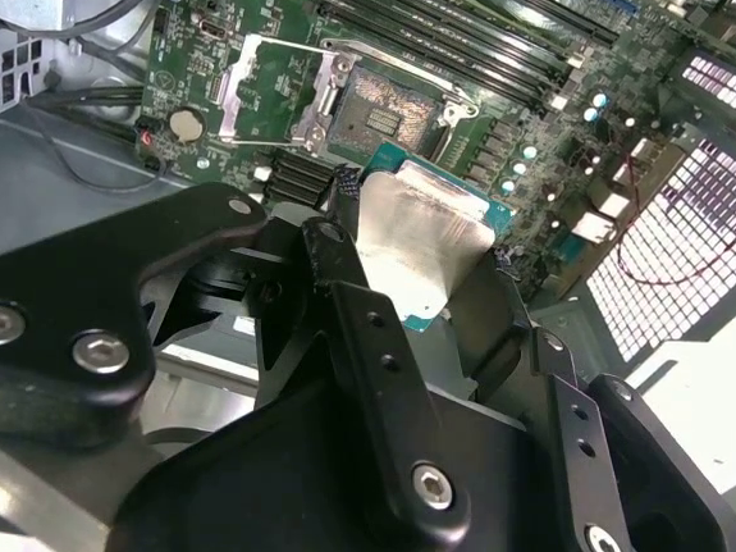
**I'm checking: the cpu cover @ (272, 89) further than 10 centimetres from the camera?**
Yes.

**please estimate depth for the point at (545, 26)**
27.4 centimetres.

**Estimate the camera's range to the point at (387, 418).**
6.8 centimetres.

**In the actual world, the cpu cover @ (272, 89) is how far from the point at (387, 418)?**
28.0 centimetres.

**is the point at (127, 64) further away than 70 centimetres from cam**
No.

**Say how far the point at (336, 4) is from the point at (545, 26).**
11.7 centimetres.

